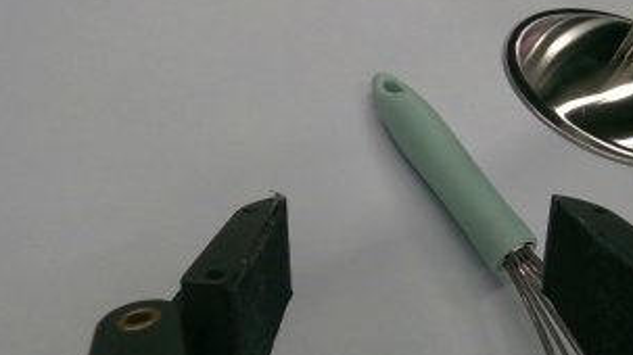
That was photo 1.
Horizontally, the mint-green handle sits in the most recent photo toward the right.
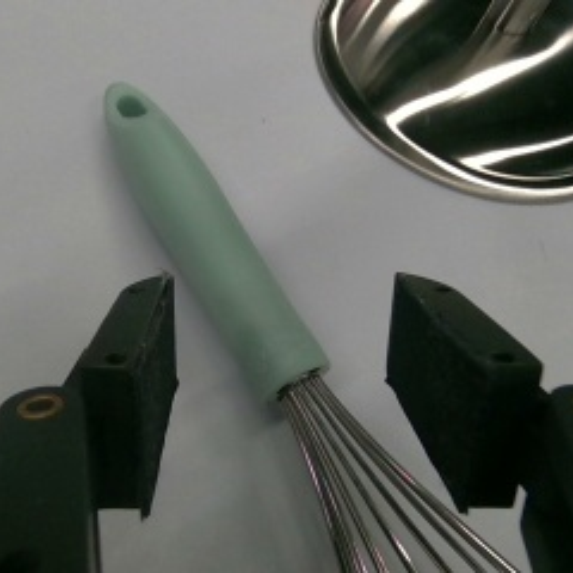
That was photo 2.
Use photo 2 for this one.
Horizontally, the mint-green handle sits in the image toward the left.
